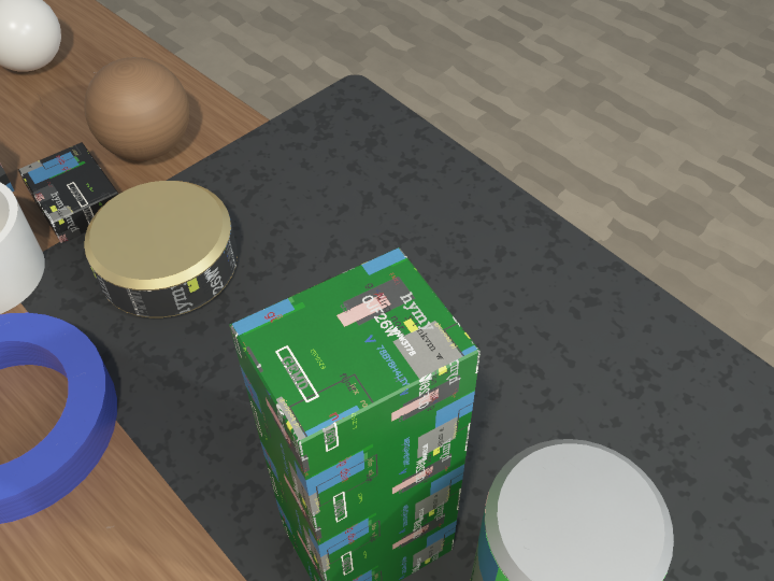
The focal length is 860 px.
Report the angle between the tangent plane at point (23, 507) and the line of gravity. 0°.
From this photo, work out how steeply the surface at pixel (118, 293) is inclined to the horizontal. 90°.
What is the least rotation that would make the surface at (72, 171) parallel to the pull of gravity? 90°.
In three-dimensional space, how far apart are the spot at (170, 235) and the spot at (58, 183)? 10.2 centimeters.
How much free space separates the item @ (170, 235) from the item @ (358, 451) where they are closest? 14.5 centimeters.
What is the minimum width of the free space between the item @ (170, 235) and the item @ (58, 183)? 1.3 centimeters.
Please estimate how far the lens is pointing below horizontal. 53°.
